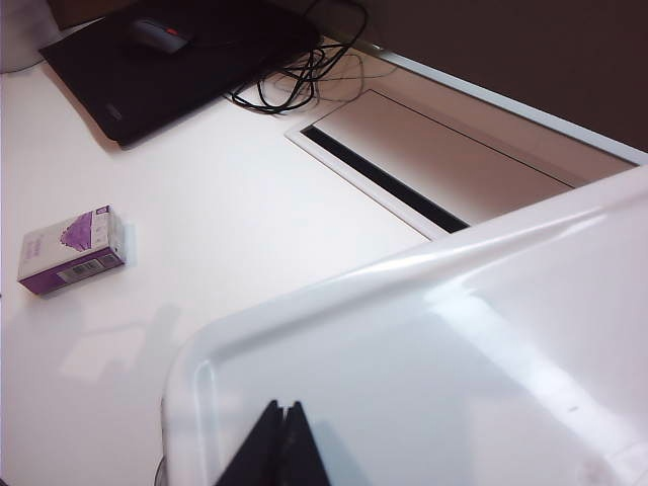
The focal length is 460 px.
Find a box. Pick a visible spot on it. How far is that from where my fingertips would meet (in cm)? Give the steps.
Where the fingertips would meet: pixel (286, 420), depth ~ 9.6 cm
Box: pixel (72, 251), depth ~ 35.4 cm
Forward = object depth - fingertip depth = 35.4 - 9.6 = 25.8 cm
Right of the fingertips ~ -18.8 cm
Down from the fingertips ~ -2.9 cm
Total distance = sqrt(forward**2 + right**2 + down**2) = sqrt(25.8**2 + (-18.8)**2 + (-2.9)**2) = 32.1 cm
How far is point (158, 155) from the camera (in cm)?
46.9
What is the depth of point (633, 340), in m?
0.212
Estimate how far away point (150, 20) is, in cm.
57.6
